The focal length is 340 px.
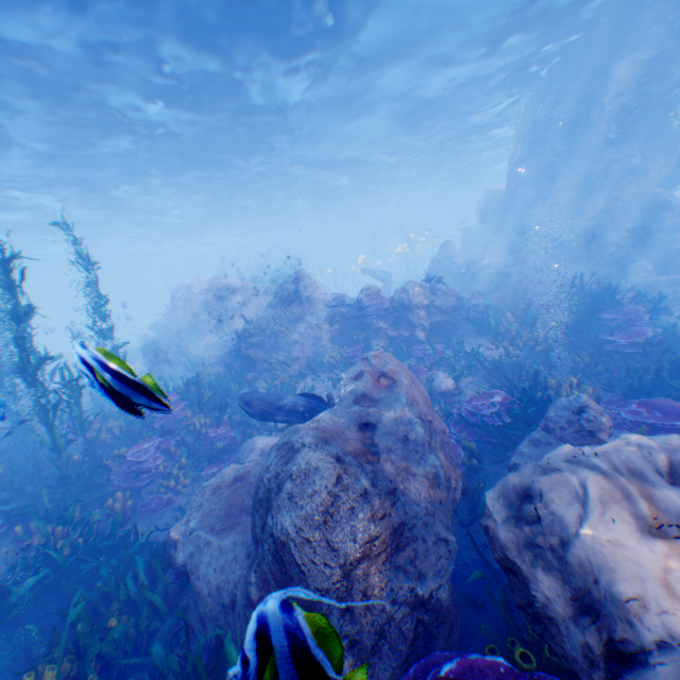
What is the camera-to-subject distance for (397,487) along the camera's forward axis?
4.53 m

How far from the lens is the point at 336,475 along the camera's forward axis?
4094 millimetres

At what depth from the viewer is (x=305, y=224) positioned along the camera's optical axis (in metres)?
52.8

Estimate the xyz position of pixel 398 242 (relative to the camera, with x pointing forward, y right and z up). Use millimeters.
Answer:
(55750, 9669, 15941)

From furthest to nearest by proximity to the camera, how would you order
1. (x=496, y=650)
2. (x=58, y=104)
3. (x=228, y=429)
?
(x=58, y=104), (x=228, y=429), (x=496, y=650)

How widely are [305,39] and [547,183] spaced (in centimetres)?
1602

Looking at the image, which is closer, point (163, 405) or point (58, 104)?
point (163, 405)

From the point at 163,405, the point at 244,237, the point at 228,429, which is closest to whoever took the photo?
the point at 163,405

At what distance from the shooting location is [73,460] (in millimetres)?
9406

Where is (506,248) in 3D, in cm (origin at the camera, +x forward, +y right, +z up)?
(2411, 1179, 652)

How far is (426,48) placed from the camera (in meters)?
14.4

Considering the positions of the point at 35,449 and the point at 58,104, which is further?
the point at 58,104

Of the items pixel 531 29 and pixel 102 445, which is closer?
pixel 102 445

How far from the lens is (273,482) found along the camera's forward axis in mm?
4320

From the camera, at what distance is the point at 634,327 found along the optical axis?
31.4 ft

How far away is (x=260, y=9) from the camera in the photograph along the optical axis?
10.8 metres

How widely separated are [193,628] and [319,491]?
3.43m

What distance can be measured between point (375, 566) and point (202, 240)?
175 feet

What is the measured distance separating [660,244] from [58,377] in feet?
134

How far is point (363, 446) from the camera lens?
514 cm

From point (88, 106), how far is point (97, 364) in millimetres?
18083

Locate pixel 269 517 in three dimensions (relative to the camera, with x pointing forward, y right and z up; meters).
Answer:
(4.04, -0.84, -2.11)

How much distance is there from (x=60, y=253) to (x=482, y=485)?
51741 millimetres
